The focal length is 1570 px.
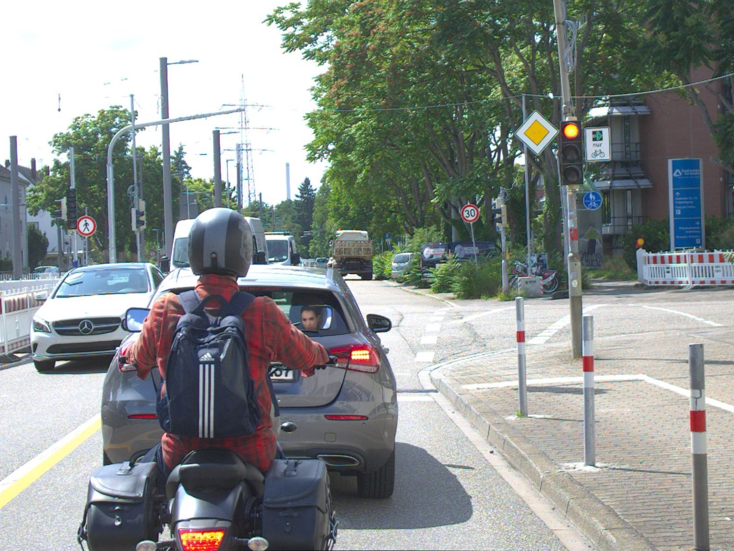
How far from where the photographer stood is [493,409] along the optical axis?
14.4m

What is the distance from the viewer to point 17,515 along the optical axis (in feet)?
29.8

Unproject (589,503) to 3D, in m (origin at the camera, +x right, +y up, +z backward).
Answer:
(1.27, -1.29, -8.99)

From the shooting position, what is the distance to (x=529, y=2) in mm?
48877

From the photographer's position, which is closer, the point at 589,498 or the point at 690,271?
the point at 589,498

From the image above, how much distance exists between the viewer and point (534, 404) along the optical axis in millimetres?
14772

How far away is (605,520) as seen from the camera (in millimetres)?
8409

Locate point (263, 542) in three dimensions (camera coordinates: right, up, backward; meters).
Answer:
(-0.35, -0.90, -5.32)

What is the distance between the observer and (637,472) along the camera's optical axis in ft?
33.0

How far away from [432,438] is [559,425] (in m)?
1.07

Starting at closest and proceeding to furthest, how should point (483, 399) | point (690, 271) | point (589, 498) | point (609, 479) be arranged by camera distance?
point (589, 498)
point (609, 479)
point (483, 399)
point (690, 271)

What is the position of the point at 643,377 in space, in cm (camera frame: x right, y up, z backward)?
(300, -110, -1707)

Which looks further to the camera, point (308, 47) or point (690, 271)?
point (308, 47)

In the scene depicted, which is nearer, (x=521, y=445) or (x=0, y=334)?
(x=521, y=445)

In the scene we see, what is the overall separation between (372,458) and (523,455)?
8.71ft

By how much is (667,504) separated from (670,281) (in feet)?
127

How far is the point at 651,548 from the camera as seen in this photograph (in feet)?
25.1

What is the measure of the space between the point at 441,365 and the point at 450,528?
12.7 m

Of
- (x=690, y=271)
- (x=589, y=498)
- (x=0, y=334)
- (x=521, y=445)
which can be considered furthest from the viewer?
(x=690, y=271)

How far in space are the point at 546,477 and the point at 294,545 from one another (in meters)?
5.56

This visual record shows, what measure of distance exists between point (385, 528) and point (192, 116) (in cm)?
3743

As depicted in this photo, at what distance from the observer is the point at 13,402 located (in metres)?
17.1

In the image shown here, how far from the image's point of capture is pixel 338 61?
223 ft
